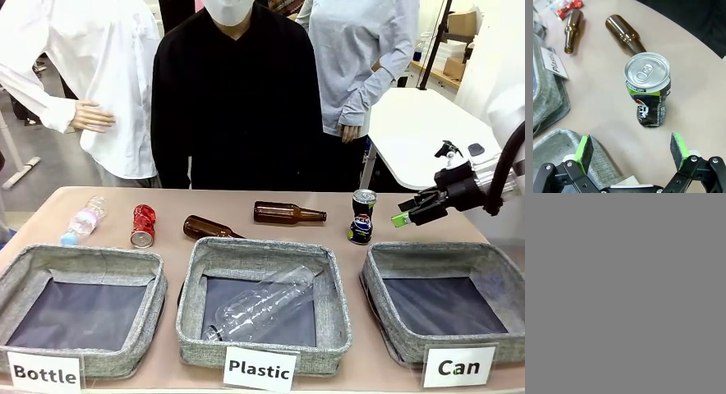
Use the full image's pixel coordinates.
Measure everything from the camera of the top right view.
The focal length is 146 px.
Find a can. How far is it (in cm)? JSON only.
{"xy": [648, 90], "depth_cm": 15.9}
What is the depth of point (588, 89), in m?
0.33
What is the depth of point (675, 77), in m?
0.30
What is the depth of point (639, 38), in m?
0.32
